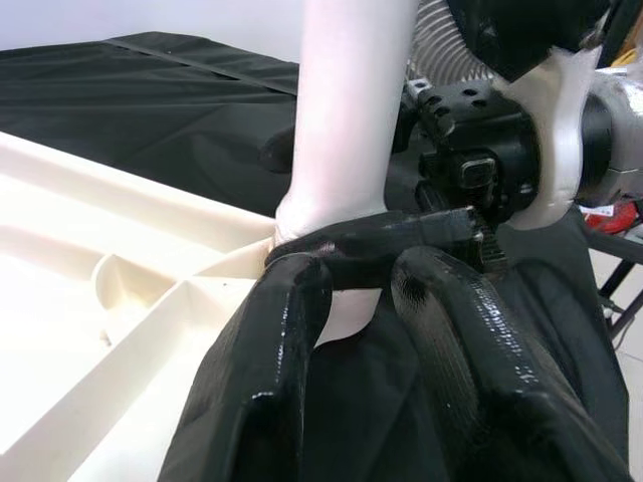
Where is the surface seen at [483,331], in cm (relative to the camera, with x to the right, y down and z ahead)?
(2.5, 1.4, 6.2)

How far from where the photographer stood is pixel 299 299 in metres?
0.074

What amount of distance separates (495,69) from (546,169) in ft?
0.138

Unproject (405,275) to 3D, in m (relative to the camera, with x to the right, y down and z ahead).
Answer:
(0.018, 0.008, 0.089)

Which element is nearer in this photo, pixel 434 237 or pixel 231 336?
pixel 231 336

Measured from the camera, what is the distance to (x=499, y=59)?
13.5 centimetres

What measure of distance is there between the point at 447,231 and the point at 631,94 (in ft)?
0.322

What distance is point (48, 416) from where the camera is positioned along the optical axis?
111mm

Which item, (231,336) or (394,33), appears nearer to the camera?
(231,336)

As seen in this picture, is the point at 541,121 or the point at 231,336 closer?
the point at 231,336

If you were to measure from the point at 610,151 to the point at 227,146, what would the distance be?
0.849 ft

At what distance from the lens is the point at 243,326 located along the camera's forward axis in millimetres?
66

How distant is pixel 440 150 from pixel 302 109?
5.7cm

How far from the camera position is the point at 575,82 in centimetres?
13.4

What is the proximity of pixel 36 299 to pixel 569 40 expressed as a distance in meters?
0.227

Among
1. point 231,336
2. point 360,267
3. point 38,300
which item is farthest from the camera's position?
point 38,300

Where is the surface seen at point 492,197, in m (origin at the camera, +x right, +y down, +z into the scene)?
(0.067, -0.017, 0.156)

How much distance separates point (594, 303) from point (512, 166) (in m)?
0.152

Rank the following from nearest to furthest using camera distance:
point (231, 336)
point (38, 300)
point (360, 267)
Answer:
point (231, 336), point (360, 267), point (38, 300)

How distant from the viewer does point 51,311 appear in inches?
6.81

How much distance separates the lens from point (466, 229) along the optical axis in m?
0.124

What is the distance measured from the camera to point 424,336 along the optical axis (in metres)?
0.078

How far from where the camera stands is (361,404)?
16.0 centimetres
